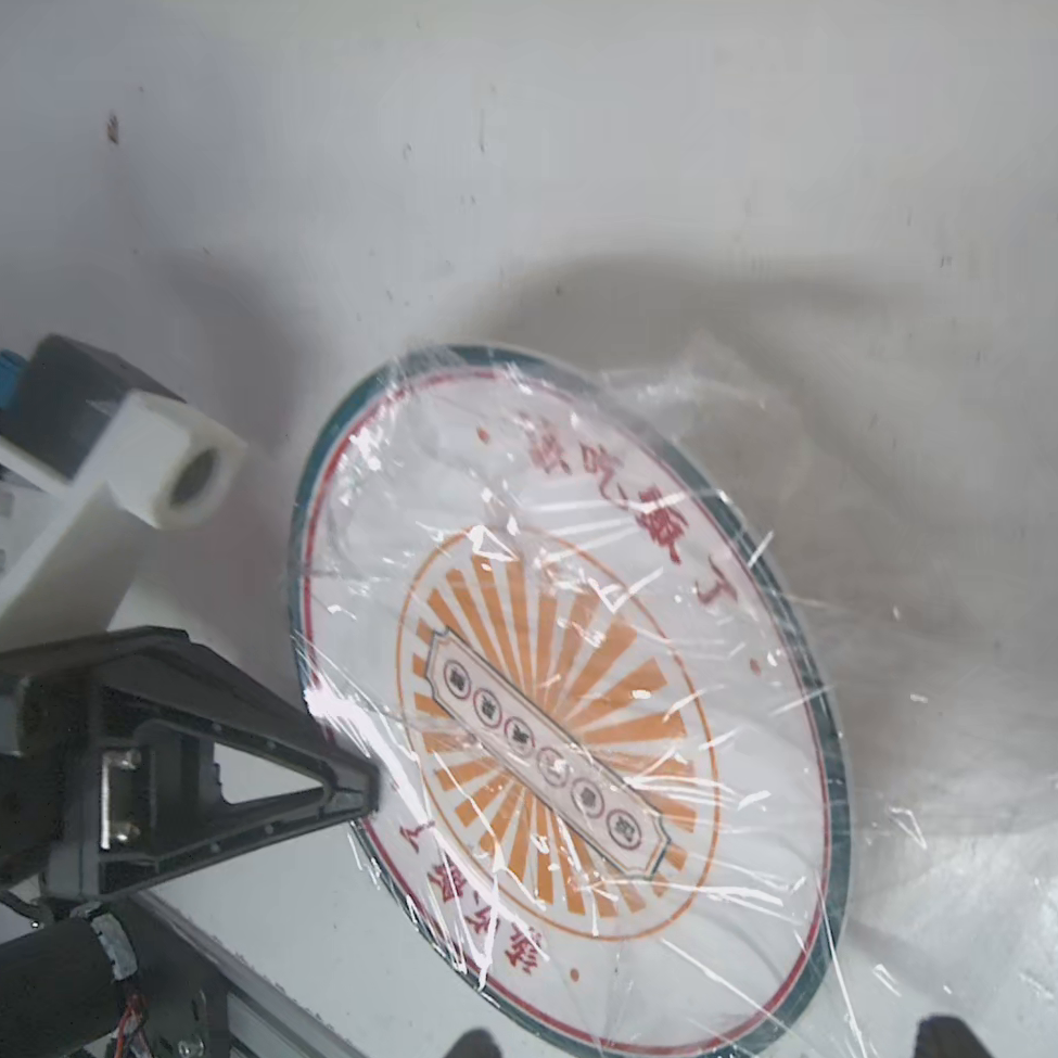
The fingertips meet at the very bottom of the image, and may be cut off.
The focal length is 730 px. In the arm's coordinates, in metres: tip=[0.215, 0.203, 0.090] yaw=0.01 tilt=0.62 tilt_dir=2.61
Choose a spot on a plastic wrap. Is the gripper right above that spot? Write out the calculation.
Plastic wrap: pixel (557, 640)
Going straight down, the gripper lands at: (824, 847)
Gap right in the image ≈ -0.067 m
Gap up in the image ≈ 0.035 m
Image right, in the arm's axes = (cos(yaw), sin(yaw)) = (cos(0.01), sin(0.01)) = (1.000, 0.010)
Image up, in the arm's axes = (-sin(yaw), cos(yaw)) = (-0.010, 1.000)
Move = gap right × image right + gap up × image up = -0.067 × (1.000, 0.010) + 0.035 × (-0.010, 1.000) = (-0.067, 0.034) m
Goal = tip + move = (0.215, 0.203) + (-0.067, 0.034) = (0.148, 0.237) m
Length of the move = √((-0.067)² + 0.034²) = 0.075 m
Lined up (within 0.02 m)? 0.075 ≥ 0.02, so no
